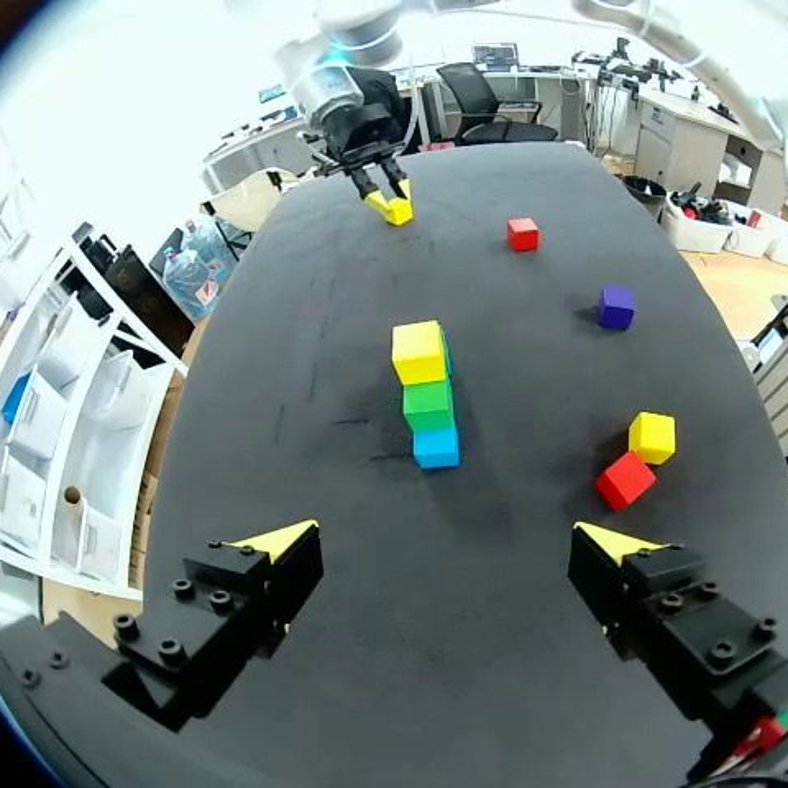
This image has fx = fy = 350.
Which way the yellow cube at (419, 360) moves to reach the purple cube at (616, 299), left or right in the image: right.
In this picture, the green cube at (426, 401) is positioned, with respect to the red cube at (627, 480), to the left.
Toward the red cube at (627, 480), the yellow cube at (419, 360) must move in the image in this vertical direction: down.
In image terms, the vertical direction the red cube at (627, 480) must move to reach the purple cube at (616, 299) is up.
